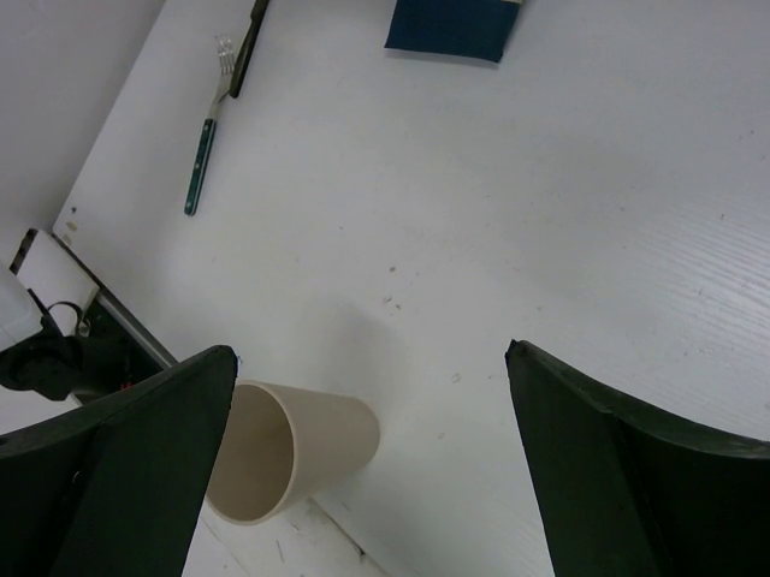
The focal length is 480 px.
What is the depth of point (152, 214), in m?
0.586
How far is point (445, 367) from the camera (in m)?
0.377
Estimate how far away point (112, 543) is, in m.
0.083
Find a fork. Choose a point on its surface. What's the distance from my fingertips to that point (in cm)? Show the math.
Where the fingertips would meet: pixel (370, 353), depth ≈ 14.9 cm
Fork: pixel (223, 41), depth ≈ 57.7 cm
Forward = object depth - fingertip depth = 57.7 - 14.9 = 42.8 cm
Right of the fingertips ≈ -19.6 cm
Down from the fingertips ≈ -32.6 cm
Distance = √(forward² + right² + down²) = √(42.8² + (-19.6)² + (-32.6)²) = 57.3 cm
